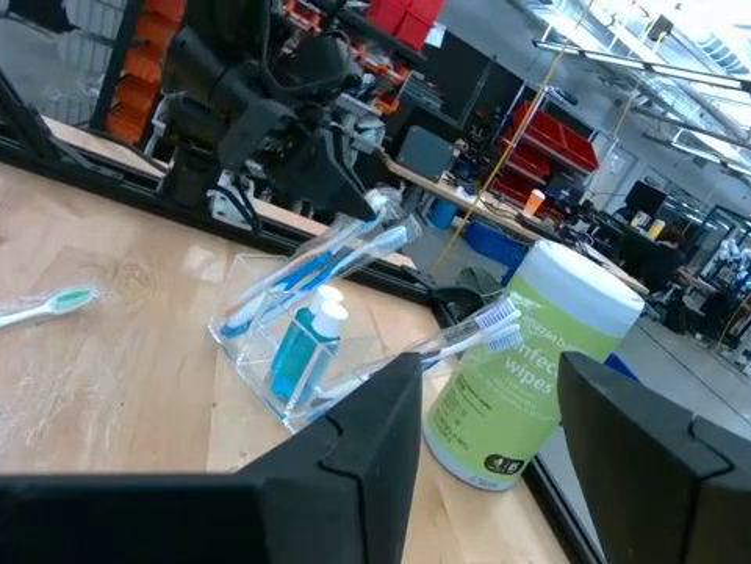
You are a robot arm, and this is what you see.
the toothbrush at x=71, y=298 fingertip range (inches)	16
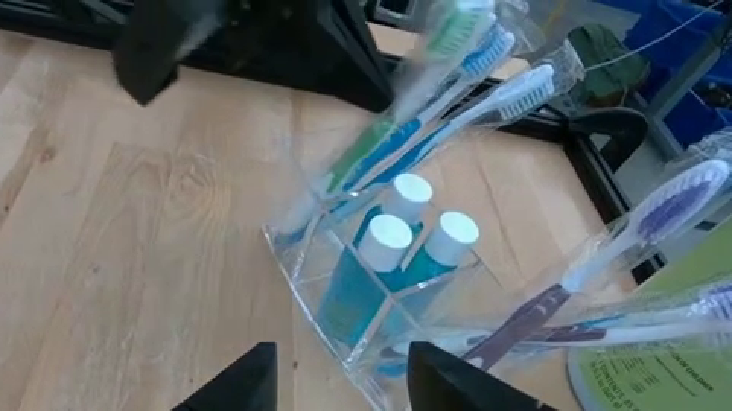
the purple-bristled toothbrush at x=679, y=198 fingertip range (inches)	5
